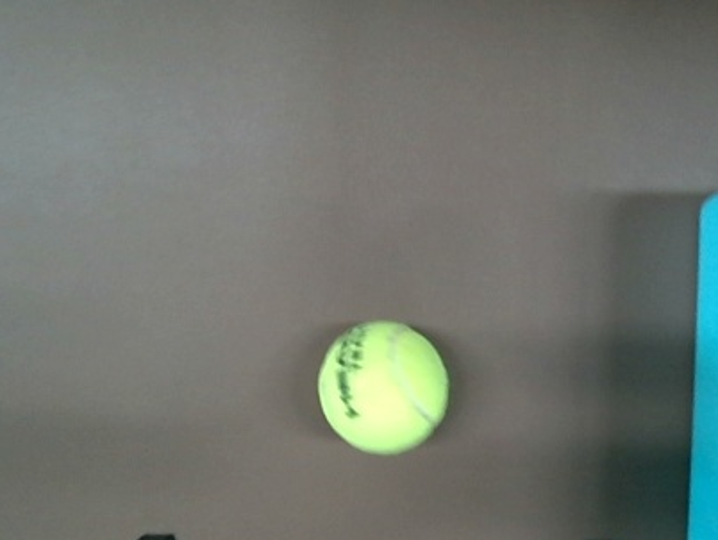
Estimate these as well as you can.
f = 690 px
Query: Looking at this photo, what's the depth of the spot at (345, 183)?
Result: 40.3 centimeters
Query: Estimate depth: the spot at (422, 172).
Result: 40.0 centimeters
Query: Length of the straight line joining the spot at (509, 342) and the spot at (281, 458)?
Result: 15.2 centimeters
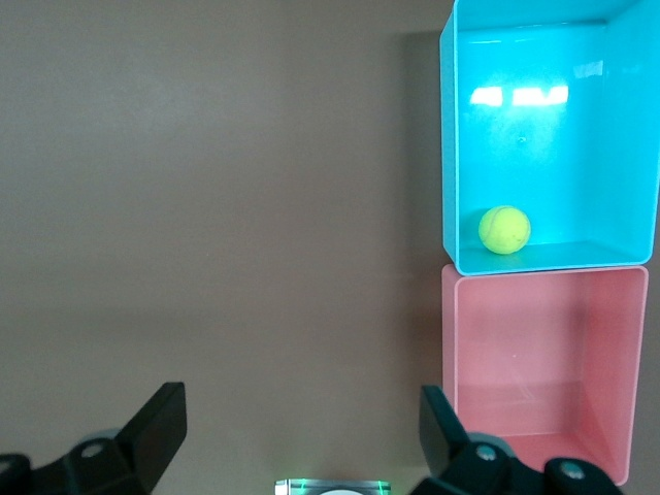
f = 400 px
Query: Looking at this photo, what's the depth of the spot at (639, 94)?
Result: 48.8 centimeters
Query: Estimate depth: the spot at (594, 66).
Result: 53.7 centimeters
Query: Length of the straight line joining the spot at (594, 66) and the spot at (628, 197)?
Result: 18.5 centimeters
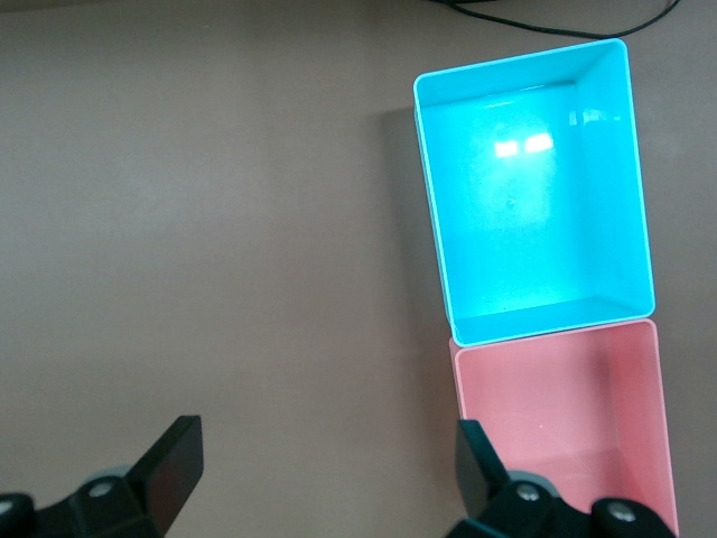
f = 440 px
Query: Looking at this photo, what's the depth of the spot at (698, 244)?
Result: 59.5 centimeters
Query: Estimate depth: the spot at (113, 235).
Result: 61.8 centimeters
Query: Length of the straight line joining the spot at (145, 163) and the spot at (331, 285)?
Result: 31.4 centimeters
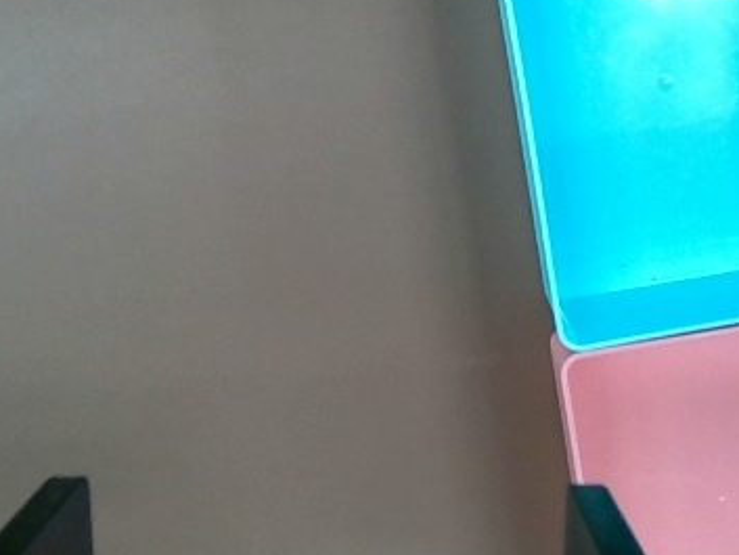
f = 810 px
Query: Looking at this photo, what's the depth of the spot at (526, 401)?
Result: 63.0 centimeters
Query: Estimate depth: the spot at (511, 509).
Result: 64.5 centimeters
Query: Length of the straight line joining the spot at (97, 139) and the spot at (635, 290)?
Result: 42.3 centimeters
